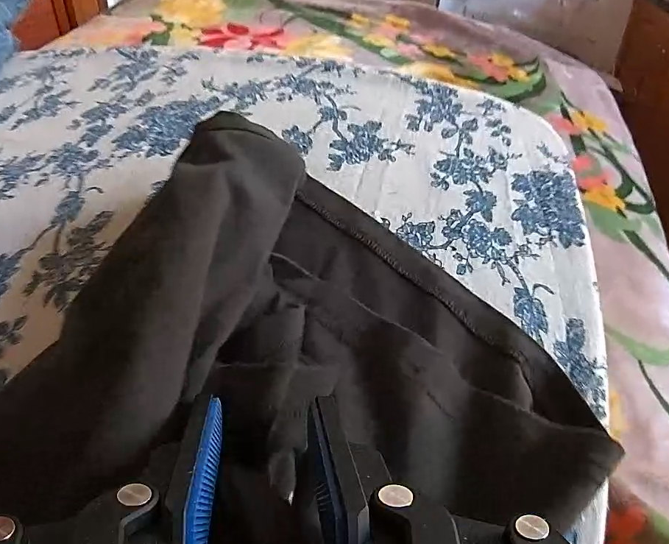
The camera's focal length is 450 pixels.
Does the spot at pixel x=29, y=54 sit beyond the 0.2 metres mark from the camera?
yes
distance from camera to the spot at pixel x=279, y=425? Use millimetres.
124
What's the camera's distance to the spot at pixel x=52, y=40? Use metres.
1.021
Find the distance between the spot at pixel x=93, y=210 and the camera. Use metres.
0.198
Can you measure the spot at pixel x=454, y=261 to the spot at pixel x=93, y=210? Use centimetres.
17.2
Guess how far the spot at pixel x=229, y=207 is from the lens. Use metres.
0.161
